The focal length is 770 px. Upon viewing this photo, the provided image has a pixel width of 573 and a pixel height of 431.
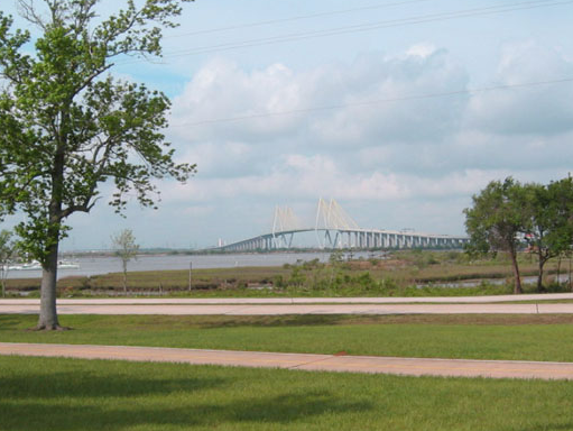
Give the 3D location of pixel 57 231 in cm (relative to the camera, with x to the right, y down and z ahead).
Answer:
(-653, 47, 2204)

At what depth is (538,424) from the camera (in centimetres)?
722

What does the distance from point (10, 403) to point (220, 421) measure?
2.65 m

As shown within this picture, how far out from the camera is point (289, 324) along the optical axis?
24.2 metres

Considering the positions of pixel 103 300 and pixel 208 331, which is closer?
pixel 208 331

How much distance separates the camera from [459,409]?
26.3 ft

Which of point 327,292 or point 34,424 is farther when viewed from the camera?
point 327,292

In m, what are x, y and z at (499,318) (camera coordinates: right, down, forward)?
(6.55, 3.16, 23.54)

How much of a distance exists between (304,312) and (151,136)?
30.3 ft

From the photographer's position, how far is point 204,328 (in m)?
24.0

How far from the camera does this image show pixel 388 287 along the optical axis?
40902 millimetres

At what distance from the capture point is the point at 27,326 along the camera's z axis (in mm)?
26003

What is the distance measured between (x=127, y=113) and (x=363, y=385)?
49.8 feet

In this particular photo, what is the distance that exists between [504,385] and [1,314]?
24.8 m

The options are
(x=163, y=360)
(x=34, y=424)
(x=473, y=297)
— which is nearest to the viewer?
(x=34, y=424)

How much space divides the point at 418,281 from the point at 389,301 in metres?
19.4

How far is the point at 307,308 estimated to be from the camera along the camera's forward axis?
30.9 meters

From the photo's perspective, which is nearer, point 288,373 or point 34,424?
point 34,424

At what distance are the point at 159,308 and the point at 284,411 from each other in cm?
2492

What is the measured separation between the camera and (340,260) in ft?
172

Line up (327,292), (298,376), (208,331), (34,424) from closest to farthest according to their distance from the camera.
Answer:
(34,424)
(298,376)
(208,331)
(327,292)

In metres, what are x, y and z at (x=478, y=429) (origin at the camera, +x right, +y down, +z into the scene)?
(1.77, 1.97, 7.01)

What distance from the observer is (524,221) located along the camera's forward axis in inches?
1568
